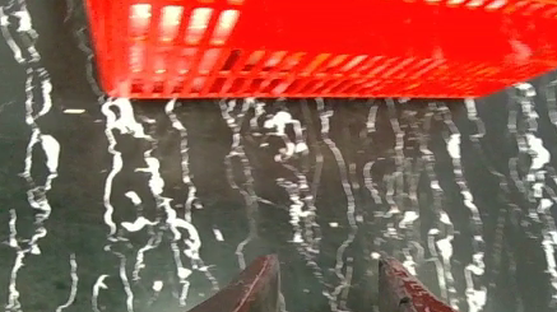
<question>Estimate the camera's range to the basket near (347, 10). Use cm. Format: JSON</question>
<answer>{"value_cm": 28.0}</answer>
<question>Follow the gripper's pointing line: does it get within 3 cm of the basket near (347, 10)? Format: JSON</question>
<answer>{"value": true}</answer>
